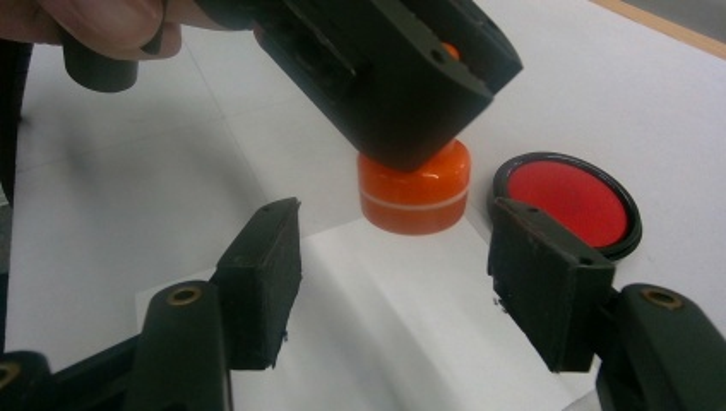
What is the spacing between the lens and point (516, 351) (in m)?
0.140

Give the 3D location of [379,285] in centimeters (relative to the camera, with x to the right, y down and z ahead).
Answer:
(0.7, 3.4, 15.6)

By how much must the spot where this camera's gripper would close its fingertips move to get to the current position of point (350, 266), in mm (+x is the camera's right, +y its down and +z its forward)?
(-14, 20, 49)

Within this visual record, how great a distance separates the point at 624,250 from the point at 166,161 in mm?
226

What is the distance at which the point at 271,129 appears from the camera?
220 millimetres

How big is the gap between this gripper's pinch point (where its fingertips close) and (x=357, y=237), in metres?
0.061

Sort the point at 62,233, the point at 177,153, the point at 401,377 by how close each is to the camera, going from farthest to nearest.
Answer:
the point at 177,153, the point at 62,233, the point at 401,377

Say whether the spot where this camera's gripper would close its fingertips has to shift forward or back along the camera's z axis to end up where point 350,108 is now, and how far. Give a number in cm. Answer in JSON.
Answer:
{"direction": "back", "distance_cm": 2.3}

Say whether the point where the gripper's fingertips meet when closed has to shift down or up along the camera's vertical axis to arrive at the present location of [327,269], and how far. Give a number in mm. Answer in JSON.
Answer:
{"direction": "down", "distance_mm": 21}

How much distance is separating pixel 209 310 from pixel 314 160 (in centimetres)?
14.6

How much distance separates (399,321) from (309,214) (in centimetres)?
6.6

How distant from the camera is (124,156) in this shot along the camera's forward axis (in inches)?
7.89

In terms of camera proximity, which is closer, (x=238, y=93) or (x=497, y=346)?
(x=497, y=346)

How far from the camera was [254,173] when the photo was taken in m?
0.195

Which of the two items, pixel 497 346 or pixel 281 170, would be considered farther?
pixel 281 170

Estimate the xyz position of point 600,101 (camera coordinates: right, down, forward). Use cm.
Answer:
(16.5, -7.2, 25.7)

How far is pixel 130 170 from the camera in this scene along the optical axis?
194 millimetres

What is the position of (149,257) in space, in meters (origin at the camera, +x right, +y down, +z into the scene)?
(-0.092, 0.023, 0.160)

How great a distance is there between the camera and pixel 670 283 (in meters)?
0.164

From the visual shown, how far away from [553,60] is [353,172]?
0.672 ft

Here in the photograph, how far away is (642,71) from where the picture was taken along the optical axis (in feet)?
0.943

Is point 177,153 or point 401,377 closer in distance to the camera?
point 401,377

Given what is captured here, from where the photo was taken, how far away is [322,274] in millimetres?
158

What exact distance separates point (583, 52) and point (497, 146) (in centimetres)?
16.0

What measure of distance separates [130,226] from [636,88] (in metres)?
0.337

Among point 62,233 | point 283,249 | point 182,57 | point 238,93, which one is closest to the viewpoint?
point 283,249

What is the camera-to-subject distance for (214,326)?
61 millimetres
